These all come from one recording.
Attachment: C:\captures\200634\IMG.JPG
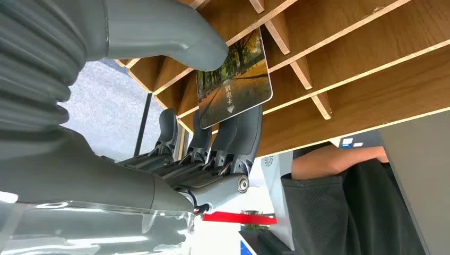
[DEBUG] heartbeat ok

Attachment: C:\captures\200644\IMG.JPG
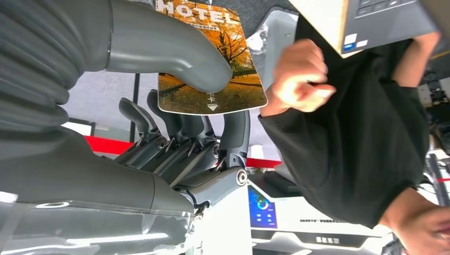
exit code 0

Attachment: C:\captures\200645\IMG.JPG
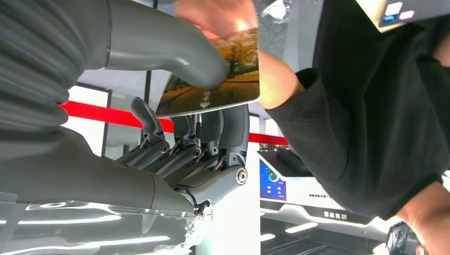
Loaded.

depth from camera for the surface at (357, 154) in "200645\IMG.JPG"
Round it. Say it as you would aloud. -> forty-six centimetres
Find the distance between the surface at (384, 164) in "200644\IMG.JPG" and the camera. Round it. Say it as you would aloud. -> fifty-four centimetres
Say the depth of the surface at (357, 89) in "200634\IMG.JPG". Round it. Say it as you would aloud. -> fifteen centimetres
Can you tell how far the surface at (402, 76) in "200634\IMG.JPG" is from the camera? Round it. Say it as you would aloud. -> thirteen centimetres
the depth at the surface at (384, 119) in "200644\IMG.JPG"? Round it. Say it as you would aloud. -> fifty-seven centimetres
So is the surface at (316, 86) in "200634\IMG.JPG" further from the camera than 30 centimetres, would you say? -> no
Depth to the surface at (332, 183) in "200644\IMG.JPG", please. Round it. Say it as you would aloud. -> fifty-five centimetres
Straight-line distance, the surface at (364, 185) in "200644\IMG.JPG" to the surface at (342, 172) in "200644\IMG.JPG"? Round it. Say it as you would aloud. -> six centimetres
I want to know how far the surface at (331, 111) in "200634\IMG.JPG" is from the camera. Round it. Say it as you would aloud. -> fifteen centimetres
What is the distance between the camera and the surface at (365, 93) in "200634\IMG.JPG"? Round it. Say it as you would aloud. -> fourteen centimetres
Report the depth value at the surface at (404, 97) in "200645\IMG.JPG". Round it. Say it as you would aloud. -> forty-eight centimetres
